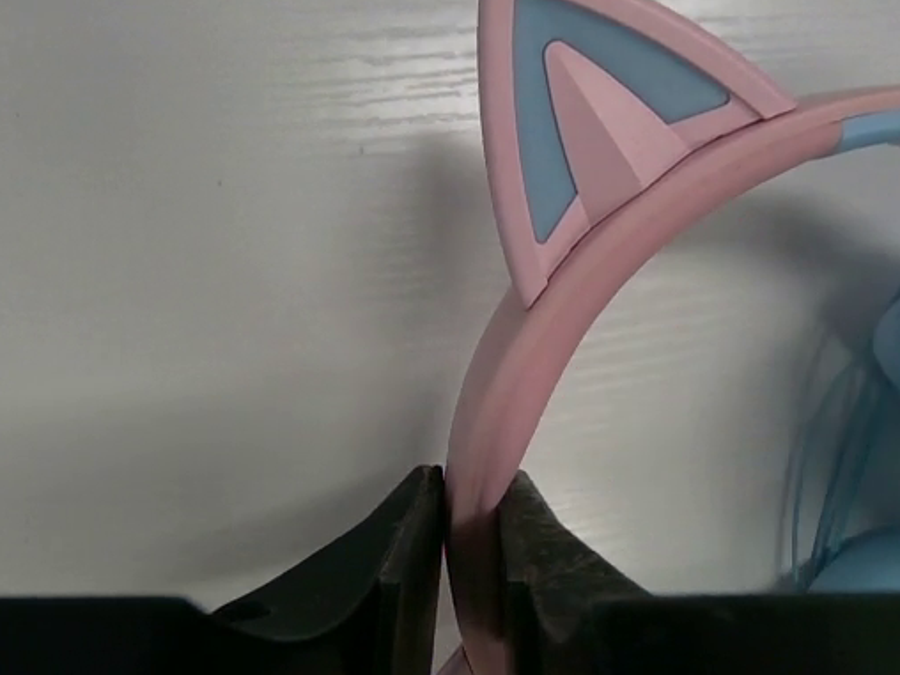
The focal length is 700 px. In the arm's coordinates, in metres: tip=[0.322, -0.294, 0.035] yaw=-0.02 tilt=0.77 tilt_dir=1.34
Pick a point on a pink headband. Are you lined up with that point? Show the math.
Pink headband: at (654, 160)
Going straight down, the gripper lands at: (468, 480)
Offset right in the picture ≈ 0.022 m
Offset up in the picture ≈ 0.059 m
Picture right, in the arm's axes = (cos(yaw), sin(yaw)) = (cos(-0.02), sin(-0.02)) = (1.000, -0.020)
Picture up, in the arm's axes = (-sin(yaw), cos(yaw)) = (0.020, 1.000)
Move = offset right × picture right + offset up × picture up = 0.022 × (1.000, -0.020) + 0.059 × (0.020, 1.000) = (0.023, 0.059) m
New position = tip + move = (0.322, -0.294) + (0.023, 0.059) = (0.345, -0.235) m
Distance to move = √(0.023² + 0.059²) = 0.063 m
Lined up (within 0.02 m)? 0.063 ≥ 0.02, so no
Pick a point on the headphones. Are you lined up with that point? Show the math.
Headphones: at (626, 121)
Going straight down, the gripper lands at: (468, 480)
Offset right in the picture ≈ 0.017 m
Offset up in the picture ≈ 0.064 m
Picture right, in the arm's axes = (cos(yaw), sin(yaw)) = (cos(-0.02), sin(-0.02)) = (1.000, -0.020)
Picture up, in the arm's axes = (-sin(yaw), cos(yaw)) = (0.020, 1.000)
Move = offset right × picture right + offset up × picture up = 0.017 × (1.000, -0.020) + 0.064 × (0.020, 1.000) = (0.018, 0.064) m
New position = tip + move = (0.322, -0.294) + (0.018, 0.064) = (0.340, -0.230) m
Distance to move = √(0.018² + 0.064²) = 0.066 m
Lined up (within 0.02 m)? 0.066 ≥ 0.02, so no
